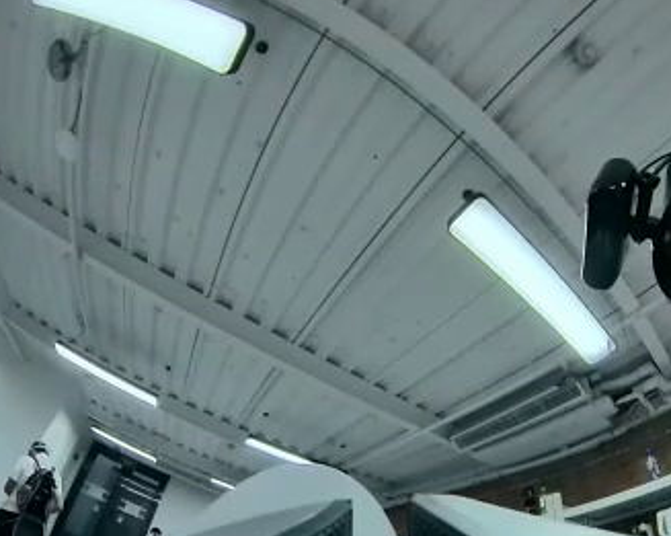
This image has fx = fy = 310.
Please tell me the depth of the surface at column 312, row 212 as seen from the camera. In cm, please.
It's roughly 183 cm from the lens.
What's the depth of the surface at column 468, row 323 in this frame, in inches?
79 in, roughly.
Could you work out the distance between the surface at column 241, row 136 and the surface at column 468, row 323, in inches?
roughly 71 in
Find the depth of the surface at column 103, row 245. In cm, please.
Close to 223 cm.
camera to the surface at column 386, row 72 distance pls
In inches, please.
Depth: 52 in.
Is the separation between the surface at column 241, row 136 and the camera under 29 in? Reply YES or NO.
NO
